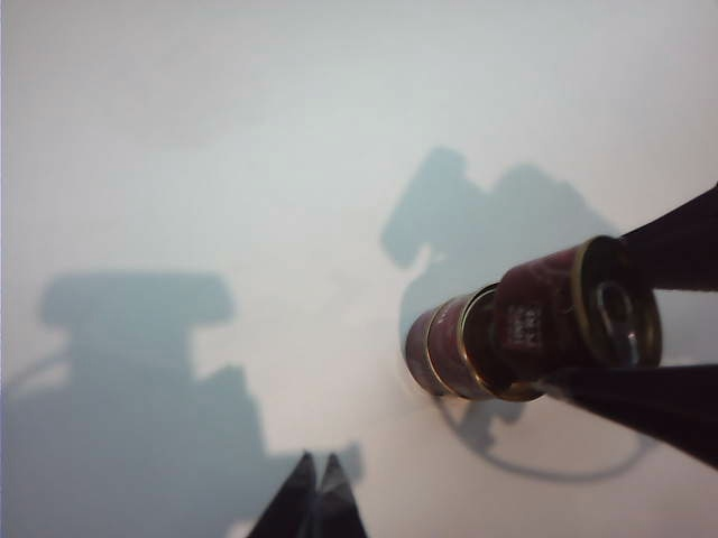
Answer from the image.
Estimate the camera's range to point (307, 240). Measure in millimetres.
292 mm
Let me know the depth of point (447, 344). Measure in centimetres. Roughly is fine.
23 cm
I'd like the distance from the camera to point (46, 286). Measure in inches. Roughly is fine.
10 in
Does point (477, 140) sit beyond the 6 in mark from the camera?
Yes
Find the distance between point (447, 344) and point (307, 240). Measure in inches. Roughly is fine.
4 in
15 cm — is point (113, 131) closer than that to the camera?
No
